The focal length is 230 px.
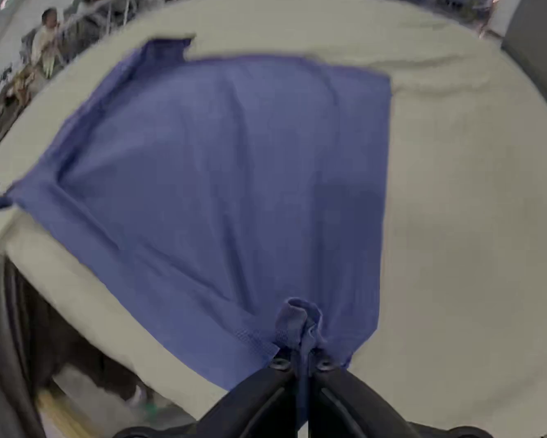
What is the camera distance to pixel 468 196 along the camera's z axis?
181mm

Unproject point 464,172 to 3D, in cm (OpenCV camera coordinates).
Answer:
(20.0, -5.8, 19.0)

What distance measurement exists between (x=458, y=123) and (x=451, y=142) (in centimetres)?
5.3

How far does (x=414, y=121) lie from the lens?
226 mm

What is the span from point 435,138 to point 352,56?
0.657ft

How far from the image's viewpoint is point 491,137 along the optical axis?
0.701ft

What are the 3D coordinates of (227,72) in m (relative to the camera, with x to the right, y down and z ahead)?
(-0.062, -0.188, 0.261)

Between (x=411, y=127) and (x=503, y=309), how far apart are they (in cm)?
22.7

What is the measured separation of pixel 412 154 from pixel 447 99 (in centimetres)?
16.4

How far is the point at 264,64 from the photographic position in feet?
0.869

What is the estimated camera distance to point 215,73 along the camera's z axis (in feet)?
0.872

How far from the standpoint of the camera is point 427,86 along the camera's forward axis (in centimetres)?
26.4

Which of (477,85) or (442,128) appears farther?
(477,85)

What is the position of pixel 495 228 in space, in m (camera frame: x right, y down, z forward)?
(0.230, 0.000, 0.168)

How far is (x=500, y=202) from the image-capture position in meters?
0.173

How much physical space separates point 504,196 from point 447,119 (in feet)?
0.399

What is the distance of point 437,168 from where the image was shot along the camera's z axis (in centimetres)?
19.6

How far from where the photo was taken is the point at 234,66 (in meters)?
0.261

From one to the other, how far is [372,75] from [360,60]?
0.051 meters
